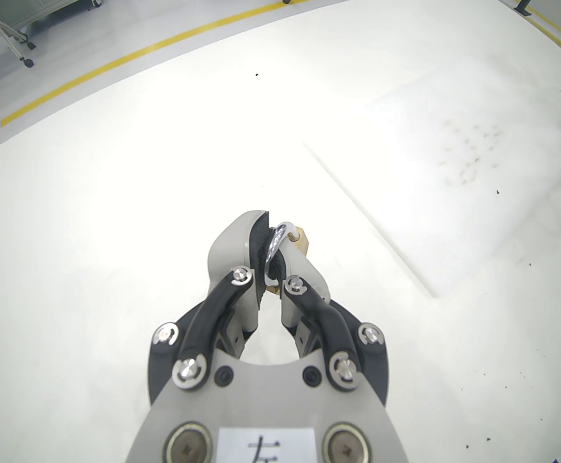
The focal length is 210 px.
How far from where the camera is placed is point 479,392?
0.15m

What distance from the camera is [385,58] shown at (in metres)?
0.27

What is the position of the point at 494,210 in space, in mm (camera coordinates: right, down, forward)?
(223, -21, 197)

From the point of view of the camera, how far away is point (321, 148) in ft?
0.73

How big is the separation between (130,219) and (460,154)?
35.2cm

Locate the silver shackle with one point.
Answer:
[276,238]

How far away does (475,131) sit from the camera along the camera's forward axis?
0.23 meters

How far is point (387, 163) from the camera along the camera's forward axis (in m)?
0.22

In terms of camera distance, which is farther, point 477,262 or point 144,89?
point 144,89

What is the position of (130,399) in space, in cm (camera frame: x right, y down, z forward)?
(-11.4, 13.5, 15.8)

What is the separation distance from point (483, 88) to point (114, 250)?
48.0 centimetres

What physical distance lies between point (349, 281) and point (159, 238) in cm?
17.9

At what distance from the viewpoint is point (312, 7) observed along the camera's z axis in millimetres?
1485

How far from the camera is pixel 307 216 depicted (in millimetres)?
200

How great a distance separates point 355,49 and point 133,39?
6.794ft

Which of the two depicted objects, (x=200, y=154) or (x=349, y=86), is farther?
(x=349, y=86)

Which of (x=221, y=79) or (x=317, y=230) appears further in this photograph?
(x=221, y=79)

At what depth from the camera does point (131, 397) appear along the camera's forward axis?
158mm
